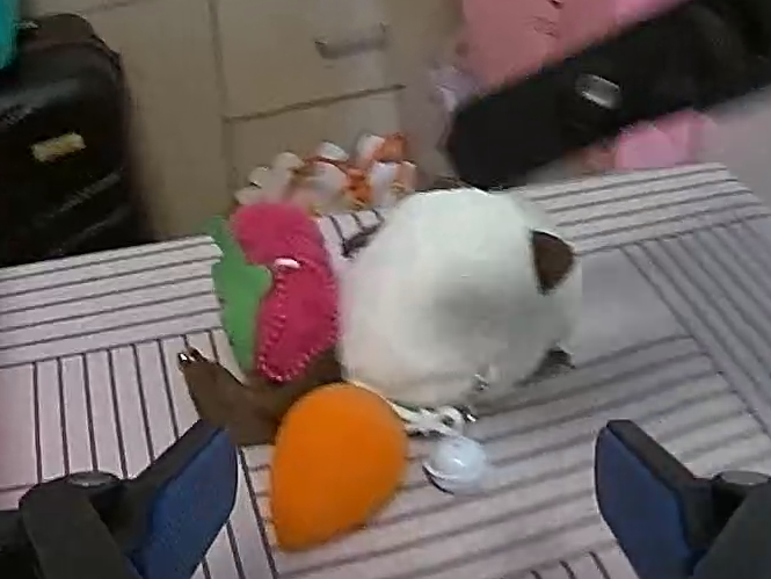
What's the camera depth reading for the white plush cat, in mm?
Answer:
267
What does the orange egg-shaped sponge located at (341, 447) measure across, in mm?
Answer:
41
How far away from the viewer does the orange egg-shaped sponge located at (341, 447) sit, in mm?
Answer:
251
